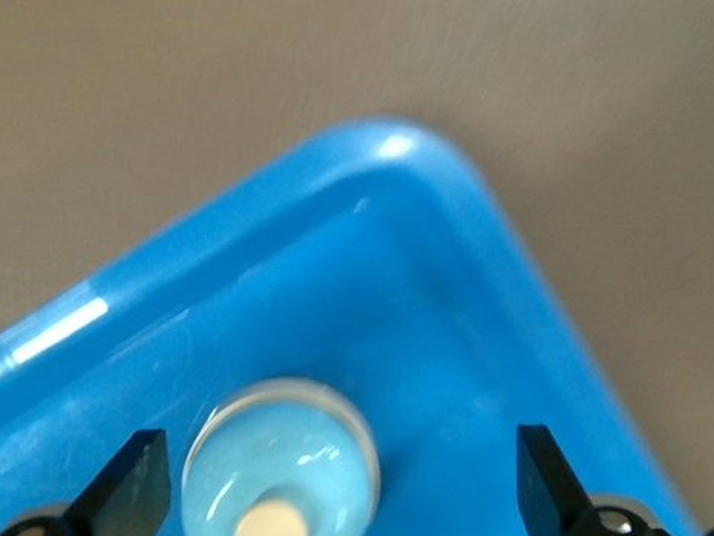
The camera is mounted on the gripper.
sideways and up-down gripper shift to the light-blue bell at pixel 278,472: Left: 2cm, then down: 1cm
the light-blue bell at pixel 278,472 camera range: 16cm
